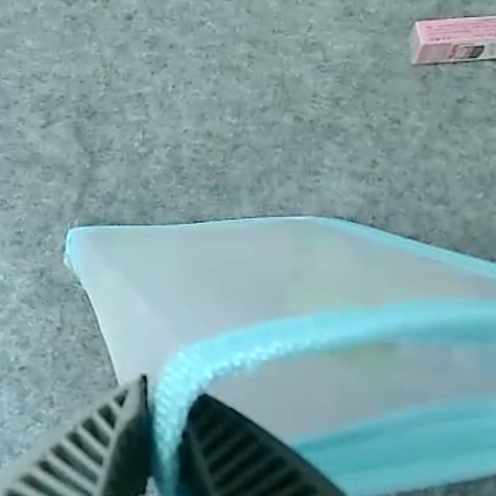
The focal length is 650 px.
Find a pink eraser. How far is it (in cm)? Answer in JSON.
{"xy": [467, 39], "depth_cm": 33.0}
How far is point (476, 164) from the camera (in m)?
0.323
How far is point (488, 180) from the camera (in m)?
0.320
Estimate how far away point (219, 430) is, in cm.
11.5
